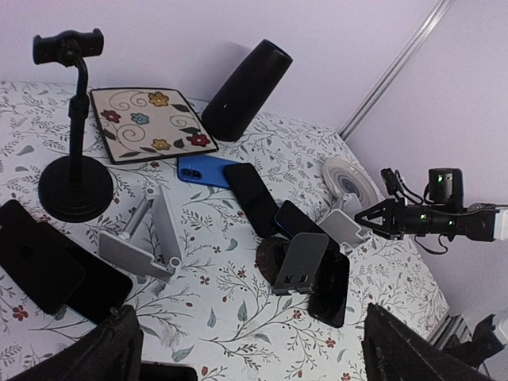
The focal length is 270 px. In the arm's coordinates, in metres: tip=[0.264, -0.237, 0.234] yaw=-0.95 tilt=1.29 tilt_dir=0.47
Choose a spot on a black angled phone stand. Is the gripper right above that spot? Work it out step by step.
Black angled phone stand: pixel (75, 182)
Where the gripper would land: (154, 370)
Offset right in the picture ≈ -0.159 m
Offset up in the picture ≈ 0.199 m
Picture right, in the arm's axes = (cos(yaw), sin(yaw)) = (cos(-0.95), sin(-0.95)) = (0.582, -0.813)
Picture up, in the arm's axes = (-sin(yaw), cos(yaw)) = (0.813, 0.582)
Move = offset right × picture right + offset up × picture up = -0.159 × (0.582, -0.813) + 0.199 × (0.813, 0.582) = (0.069, 0.245) m
Goal = tip + move = (0.264, -0.237) + (0.069, 0.245) = (0.333, 0.008) m
Length of the move = √(0.069² + 0.245²) = 0.255 m
Lined up (within 0.02 m)? 0.255 ≥ 0.02, so no
